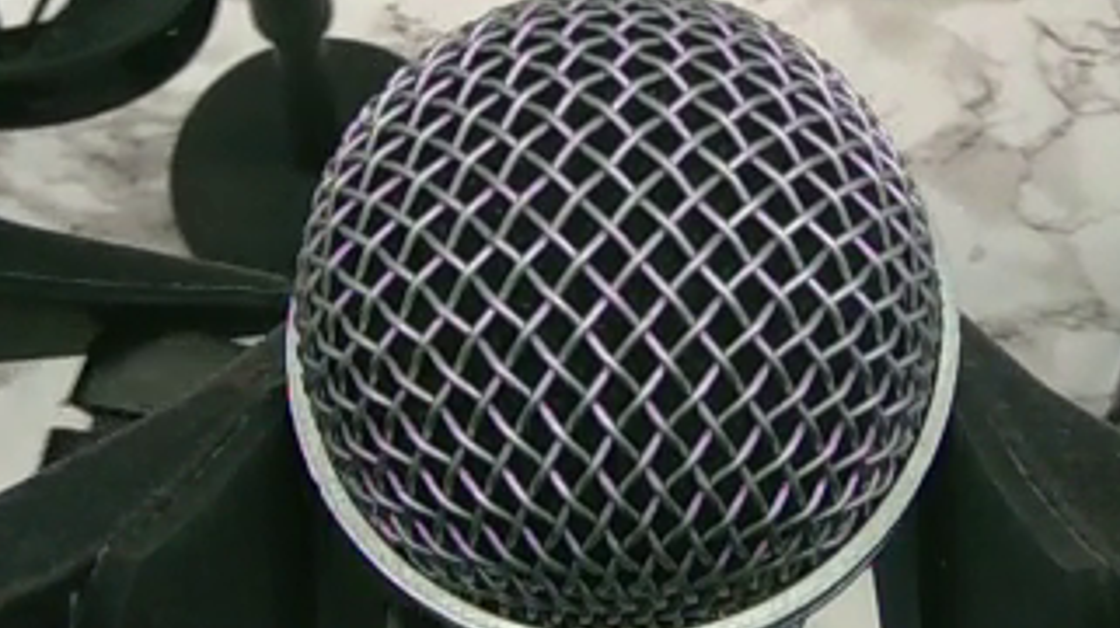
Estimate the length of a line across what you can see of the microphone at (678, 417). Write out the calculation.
Physical span: about 5.0 cm
Opposite edges: (311, 202), (886, 540)
Span in pixels = sqrt((886 - 311)^2 + (540 - 202)^2) = 667 px
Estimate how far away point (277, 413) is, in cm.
10.4
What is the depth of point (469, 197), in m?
0.10
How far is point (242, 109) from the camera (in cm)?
50.7
